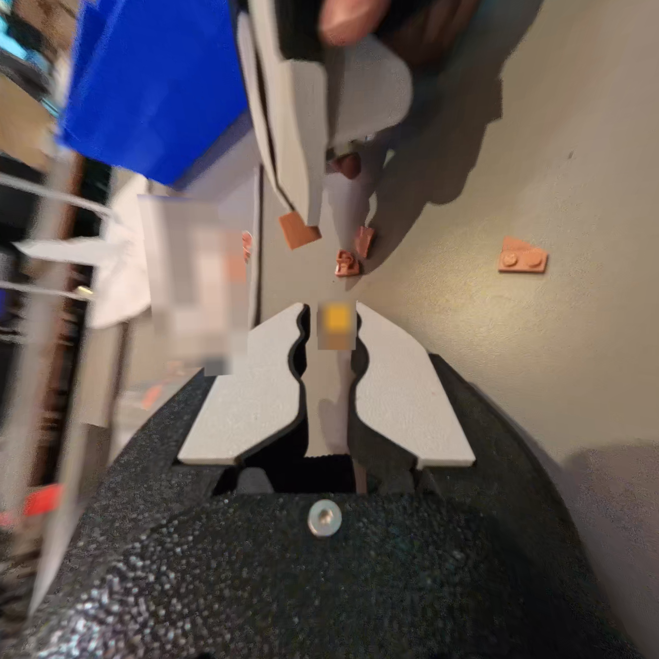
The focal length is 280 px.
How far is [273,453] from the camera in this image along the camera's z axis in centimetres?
6.8

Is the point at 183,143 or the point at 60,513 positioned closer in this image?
the point at 183,143

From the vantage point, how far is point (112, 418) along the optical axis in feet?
1.145

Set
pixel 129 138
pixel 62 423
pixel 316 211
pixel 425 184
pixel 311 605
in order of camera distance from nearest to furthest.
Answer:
pixel 311 605
pixel 316 211
pixel 425 184
pixel 129 138
pixel 62 423

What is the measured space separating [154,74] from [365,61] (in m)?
0.224

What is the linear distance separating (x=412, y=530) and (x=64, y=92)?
267.6 cm

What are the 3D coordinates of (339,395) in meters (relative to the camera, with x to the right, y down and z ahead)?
(0.006, 0.039, 0.161)

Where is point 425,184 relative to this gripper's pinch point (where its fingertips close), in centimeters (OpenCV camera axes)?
(5.2, -6.7, 0.5)

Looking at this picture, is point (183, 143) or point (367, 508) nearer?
point (367, 508)

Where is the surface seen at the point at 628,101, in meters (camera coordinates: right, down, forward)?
(0.112, -0.085, 0.104)

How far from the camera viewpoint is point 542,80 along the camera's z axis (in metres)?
0.121

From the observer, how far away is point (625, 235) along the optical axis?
0.326ft

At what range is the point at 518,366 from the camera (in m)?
0.113

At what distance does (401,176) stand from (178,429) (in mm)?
163

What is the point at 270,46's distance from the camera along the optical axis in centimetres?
9.4

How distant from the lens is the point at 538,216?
4.56 inches

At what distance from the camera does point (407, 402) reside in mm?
76

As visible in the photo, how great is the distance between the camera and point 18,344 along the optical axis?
6.115ft

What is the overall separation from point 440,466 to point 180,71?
32.7 cm

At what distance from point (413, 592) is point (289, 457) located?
0.040 metres

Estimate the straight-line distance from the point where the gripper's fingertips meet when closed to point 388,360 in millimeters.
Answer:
60

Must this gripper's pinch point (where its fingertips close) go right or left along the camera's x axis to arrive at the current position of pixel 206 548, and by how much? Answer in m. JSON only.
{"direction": "left", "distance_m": 0.019}

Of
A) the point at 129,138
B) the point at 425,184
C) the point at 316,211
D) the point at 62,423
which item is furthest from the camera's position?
the point at 62,423

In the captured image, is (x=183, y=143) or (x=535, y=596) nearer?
(x=535, y=596)

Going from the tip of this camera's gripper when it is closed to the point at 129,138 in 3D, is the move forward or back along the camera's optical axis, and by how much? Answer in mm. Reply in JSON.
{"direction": "forward", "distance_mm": 136}

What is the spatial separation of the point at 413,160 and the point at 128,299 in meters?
0.353

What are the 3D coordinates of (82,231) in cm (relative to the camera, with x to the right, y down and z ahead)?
(-127.1, -50.3, 142.6)
